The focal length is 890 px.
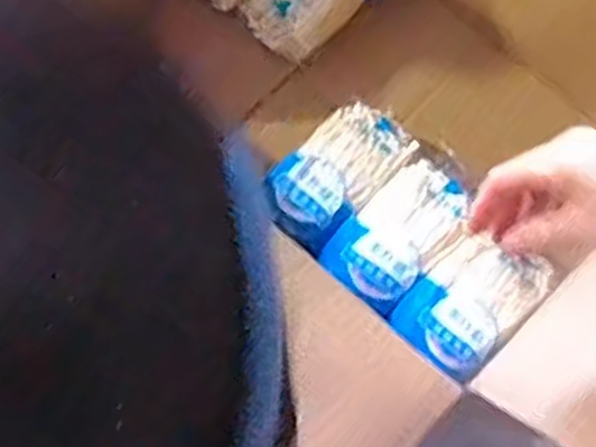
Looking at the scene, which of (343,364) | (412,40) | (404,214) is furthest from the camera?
(412,40)

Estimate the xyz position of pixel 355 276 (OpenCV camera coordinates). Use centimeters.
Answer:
(4.8, 4.3, 72.7)

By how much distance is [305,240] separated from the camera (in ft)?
2.434

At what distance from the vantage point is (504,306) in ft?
2.354

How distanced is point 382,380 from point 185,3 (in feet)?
1.522

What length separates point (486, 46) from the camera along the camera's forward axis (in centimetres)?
89.2

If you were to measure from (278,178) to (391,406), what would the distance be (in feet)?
0.833

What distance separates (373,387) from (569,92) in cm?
40.1

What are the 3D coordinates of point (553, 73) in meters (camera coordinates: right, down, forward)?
(0.247, -0.145, 0.840)

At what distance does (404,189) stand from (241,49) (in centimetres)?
26.4

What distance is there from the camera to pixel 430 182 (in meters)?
0.766

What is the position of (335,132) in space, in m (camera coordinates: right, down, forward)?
(0.034, -0.080, 0.787)

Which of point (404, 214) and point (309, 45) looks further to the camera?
point (309, 45)

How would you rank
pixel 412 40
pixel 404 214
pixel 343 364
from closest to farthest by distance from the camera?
pixel 343 364 → pixel 404 214 → pixel 412 40

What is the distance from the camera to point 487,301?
717 mm

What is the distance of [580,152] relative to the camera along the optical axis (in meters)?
0.463

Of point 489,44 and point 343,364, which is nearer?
point 343,364

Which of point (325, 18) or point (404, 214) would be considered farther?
point (325, 18)

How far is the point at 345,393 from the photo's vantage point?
1.962ft

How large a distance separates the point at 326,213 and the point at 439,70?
265 millimetres

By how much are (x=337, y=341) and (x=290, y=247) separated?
77 millimetres

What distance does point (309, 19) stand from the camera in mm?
830

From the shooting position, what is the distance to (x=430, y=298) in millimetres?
712
